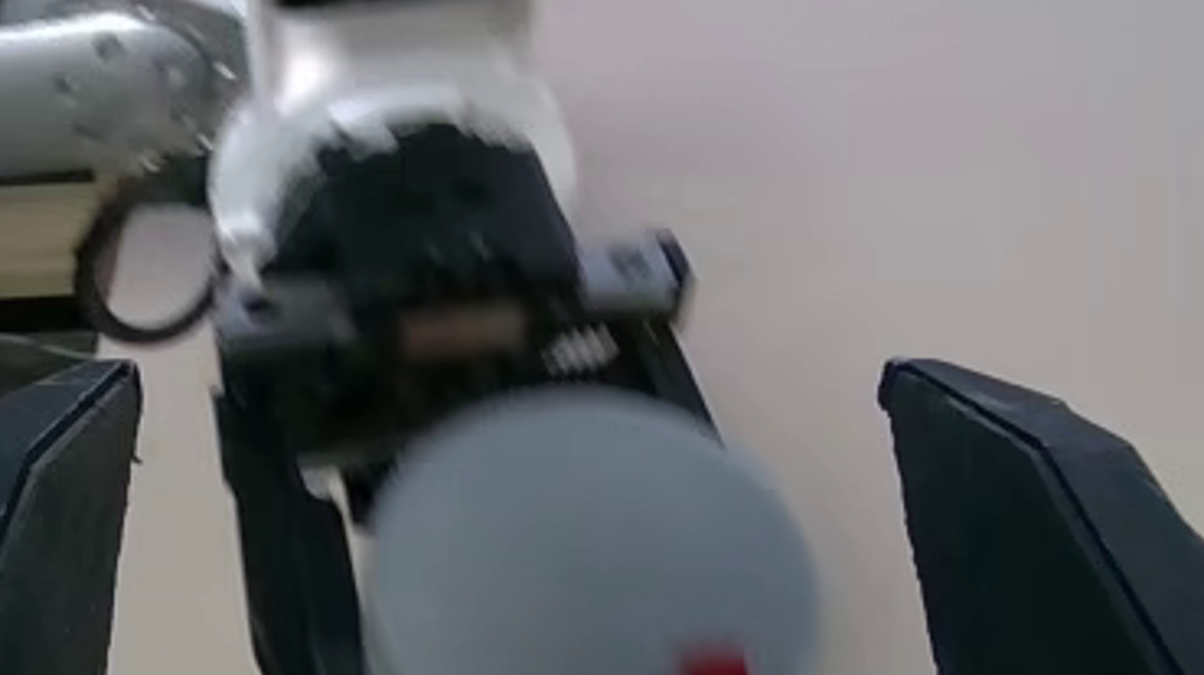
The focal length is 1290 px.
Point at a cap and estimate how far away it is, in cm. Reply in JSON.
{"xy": [592, 578], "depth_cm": 14.1}
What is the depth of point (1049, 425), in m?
0.101
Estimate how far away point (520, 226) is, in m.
0.205
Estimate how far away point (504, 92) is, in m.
0.232
